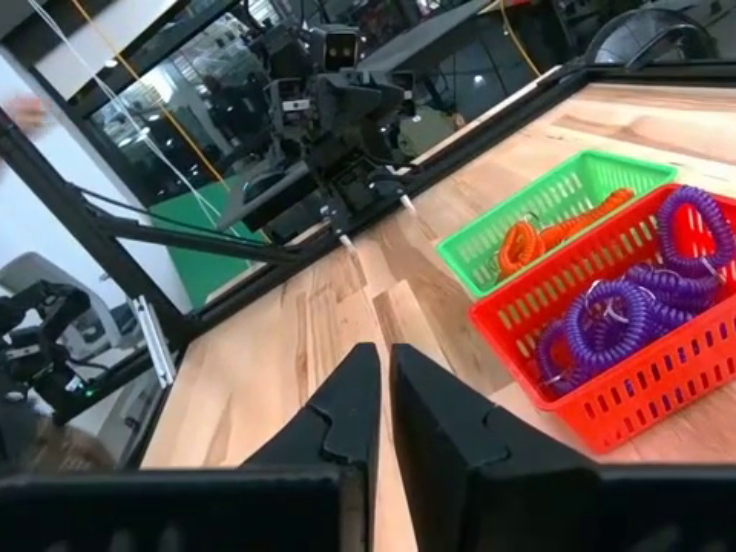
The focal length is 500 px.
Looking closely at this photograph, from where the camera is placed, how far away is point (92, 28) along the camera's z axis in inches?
106.49

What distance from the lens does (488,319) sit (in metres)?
0.330

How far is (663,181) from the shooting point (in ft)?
1.121

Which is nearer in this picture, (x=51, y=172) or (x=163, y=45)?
(x=51, y=172)

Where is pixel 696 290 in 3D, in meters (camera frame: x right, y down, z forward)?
(0.180, 0.008, 0.282)

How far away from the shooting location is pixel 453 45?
1154mm

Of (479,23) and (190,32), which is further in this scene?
(190,32)

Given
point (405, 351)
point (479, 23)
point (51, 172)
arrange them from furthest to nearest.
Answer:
point (479, 23), point (51, 172), point (405, 351)

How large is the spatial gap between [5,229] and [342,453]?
2.958m

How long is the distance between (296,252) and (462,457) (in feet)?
2.416

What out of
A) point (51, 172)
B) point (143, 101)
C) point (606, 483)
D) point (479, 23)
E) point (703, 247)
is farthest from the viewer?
point (143, 101)

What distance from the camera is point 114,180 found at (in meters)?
2.997

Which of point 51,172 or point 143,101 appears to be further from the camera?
point 143,101

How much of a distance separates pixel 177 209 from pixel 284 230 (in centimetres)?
226.8

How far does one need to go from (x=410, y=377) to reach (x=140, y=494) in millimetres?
59

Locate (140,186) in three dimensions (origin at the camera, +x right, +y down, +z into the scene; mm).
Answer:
(-1486, -585, 3173)

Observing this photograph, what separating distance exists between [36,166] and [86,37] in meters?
2.637

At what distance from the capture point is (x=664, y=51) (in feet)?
2.005

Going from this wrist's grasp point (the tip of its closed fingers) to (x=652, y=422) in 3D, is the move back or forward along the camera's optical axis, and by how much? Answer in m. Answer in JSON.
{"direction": "forward", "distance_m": 0.150}

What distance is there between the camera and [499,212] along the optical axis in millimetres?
431

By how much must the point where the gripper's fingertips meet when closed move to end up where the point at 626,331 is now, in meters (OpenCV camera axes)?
(0.130, 0.010, 0.158)

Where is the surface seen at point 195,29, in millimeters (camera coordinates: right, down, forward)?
(-1040, -1482, 2944)

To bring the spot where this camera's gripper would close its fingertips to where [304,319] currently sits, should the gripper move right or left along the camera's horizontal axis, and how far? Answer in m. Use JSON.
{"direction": "left", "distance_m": 0.084}

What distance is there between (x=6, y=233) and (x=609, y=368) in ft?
9.450

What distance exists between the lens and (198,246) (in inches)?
29.40

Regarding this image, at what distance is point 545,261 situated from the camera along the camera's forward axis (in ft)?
1.077

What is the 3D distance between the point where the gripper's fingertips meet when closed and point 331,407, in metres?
0.037
